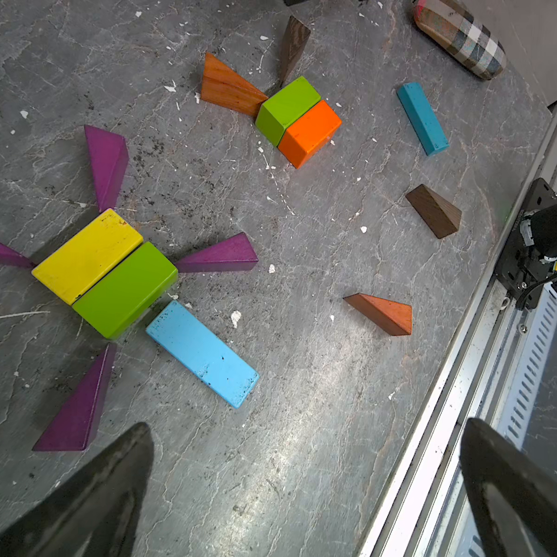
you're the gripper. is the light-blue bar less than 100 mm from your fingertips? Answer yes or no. no
